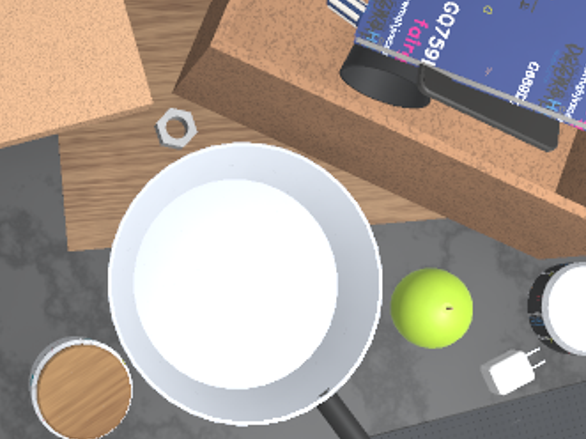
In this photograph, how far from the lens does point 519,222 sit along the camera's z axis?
0.89m

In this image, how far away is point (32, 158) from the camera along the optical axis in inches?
34.08

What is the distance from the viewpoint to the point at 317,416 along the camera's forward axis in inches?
36.19

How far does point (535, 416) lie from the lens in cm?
174.3

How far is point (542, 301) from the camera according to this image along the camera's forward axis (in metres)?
0.95

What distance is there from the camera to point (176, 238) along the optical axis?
890mm

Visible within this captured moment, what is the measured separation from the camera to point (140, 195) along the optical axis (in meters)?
0.84

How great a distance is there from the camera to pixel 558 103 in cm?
83.7
